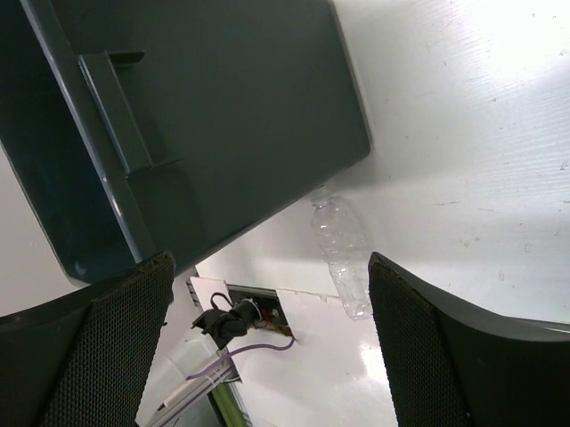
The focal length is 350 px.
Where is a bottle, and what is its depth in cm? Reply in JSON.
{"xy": [335, 224], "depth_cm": 52.5}
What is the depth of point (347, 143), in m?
0.430
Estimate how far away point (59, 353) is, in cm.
7.4
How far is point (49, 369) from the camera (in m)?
0.071
